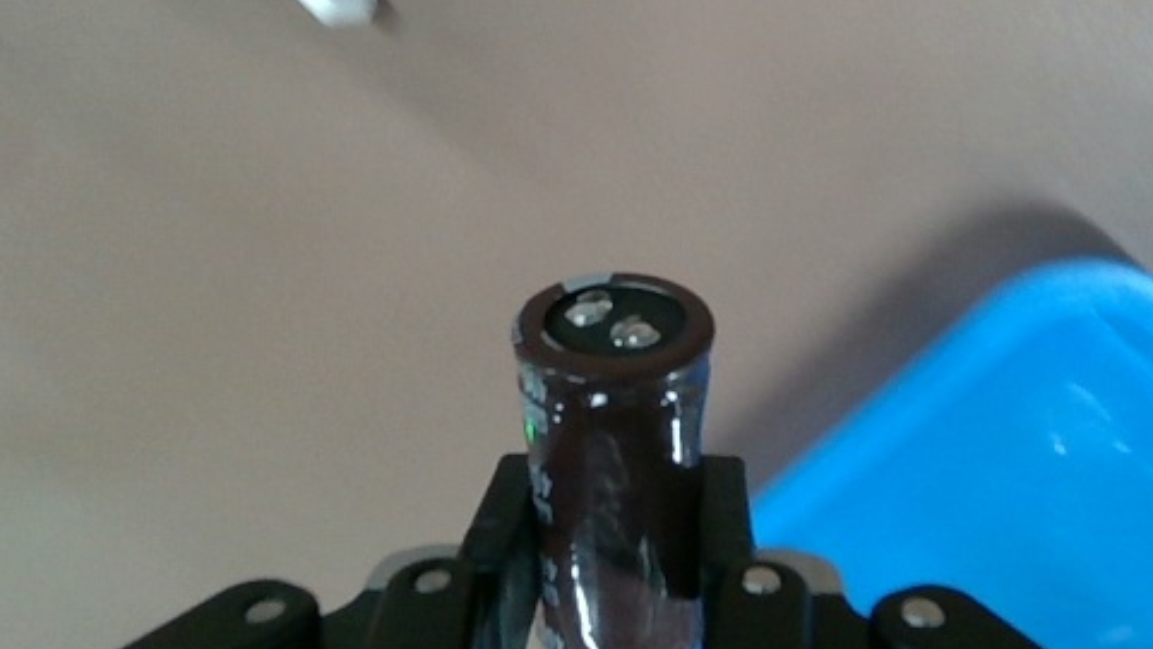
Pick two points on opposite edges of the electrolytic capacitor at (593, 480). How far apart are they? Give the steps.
Real size: about 2.6 cm
Edge pixels: (529, 480), (702, 480)
Apparent size = 702 - 529 = 173 px
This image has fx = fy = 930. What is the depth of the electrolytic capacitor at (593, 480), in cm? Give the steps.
Depth = focal length * real size / apparent size = 930 * 2.6 / 173 = 14.0 cm
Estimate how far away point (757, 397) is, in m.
0.33
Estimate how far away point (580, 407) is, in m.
0.13
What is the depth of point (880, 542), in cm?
33.6
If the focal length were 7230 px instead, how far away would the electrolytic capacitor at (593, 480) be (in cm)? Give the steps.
Depth = focal length * real size / apparent size = 7230 * 2.6 / 173 = 108.7 cm
